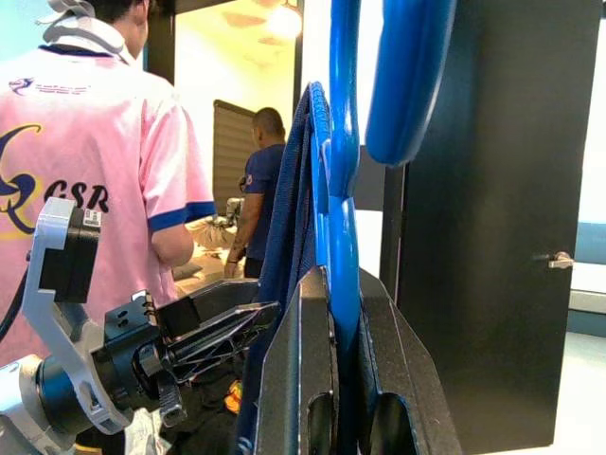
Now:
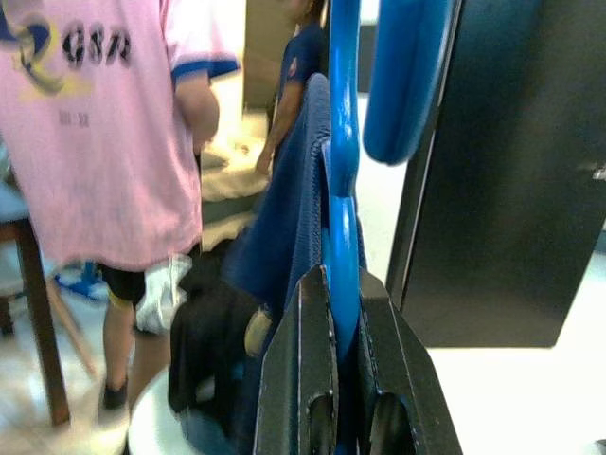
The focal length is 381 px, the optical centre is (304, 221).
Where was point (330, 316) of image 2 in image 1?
on the gripper
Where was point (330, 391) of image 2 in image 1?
on the gripper
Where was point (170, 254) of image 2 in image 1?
hidden
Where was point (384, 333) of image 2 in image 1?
on the gripper
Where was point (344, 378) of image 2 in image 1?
on the gripper
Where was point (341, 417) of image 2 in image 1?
on the gripper
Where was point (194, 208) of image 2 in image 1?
hidden
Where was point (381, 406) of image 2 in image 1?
on the gripper
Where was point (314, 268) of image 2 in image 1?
on the gripper
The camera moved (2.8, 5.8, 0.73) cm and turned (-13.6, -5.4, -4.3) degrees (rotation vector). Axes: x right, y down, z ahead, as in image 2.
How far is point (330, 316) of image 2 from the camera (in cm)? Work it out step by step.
In image 1: it moves with the camera, so can't triangulate
Depth by eye ≈ 7.9 cm
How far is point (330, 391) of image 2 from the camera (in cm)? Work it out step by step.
In image 1: it moves with the camera, so can't triangulate
Depth by eye ≈ 6.3 cm
